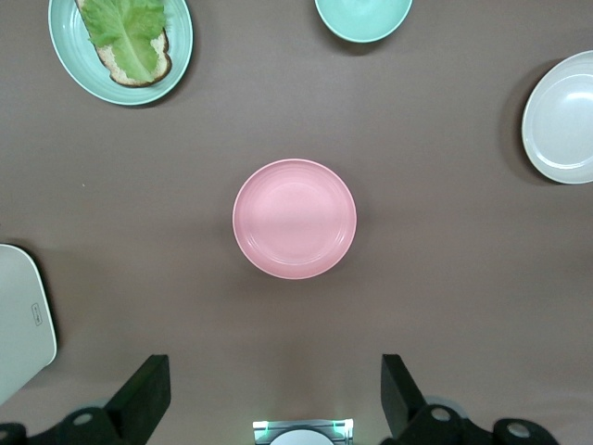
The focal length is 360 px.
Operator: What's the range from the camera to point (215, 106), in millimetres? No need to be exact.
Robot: 553
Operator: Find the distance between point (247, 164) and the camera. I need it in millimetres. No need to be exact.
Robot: 577
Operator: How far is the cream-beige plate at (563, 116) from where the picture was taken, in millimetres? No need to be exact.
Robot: 557
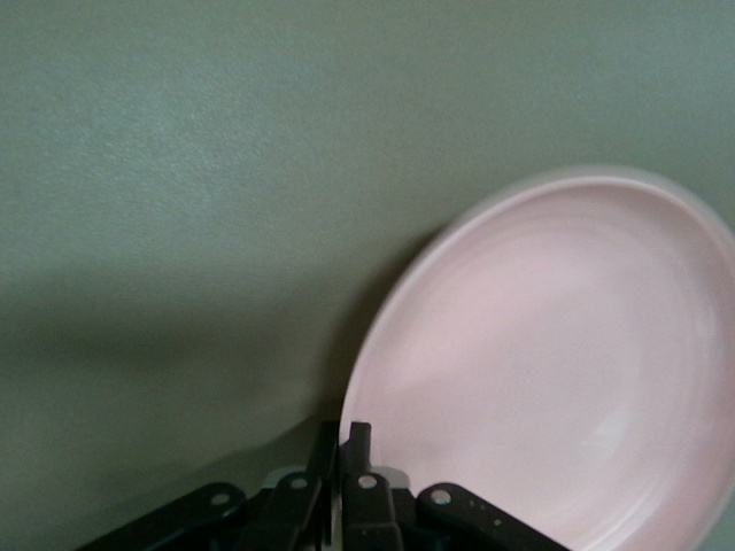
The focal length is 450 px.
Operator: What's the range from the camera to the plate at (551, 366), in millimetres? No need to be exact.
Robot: 189
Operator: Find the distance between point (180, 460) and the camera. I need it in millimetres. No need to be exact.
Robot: 146
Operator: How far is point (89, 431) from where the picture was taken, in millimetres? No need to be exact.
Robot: 134
